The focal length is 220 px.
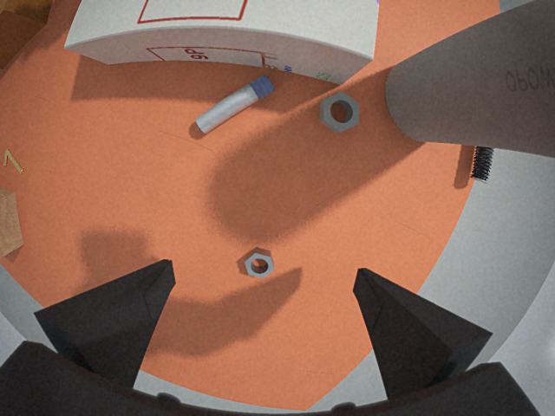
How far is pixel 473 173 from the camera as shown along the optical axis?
0.381 ft

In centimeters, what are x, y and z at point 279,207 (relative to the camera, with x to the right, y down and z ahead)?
(0.1, 0.0, 13.0)

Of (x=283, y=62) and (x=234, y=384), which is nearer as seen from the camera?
(x=283, y=62)

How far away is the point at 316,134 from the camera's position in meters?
0.119

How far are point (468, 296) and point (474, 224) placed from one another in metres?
0.740

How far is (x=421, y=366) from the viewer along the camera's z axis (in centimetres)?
4.4

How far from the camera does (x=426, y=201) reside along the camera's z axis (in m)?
0.131

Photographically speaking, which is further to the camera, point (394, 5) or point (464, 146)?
point (464, 146)

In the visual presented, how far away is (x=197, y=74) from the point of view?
107mm

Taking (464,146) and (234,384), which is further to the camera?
(234,384)

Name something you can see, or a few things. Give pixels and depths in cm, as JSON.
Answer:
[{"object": "can", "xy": [471, 92], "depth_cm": 4.8}, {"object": "nut", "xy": [257, 269], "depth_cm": 13.7}, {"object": "battery", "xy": [234, 103], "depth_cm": 10.3}]

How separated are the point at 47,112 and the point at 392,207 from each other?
0.278 meters

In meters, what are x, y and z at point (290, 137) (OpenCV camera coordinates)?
(0.007, -0.039, 0.119)

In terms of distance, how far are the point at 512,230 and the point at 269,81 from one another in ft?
7.689

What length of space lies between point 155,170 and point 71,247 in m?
0.122

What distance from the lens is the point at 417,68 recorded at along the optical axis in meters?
0.074

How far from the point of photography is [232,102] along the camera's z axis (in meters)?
0.103

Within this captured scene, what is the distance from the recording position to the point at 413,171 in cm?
12.5
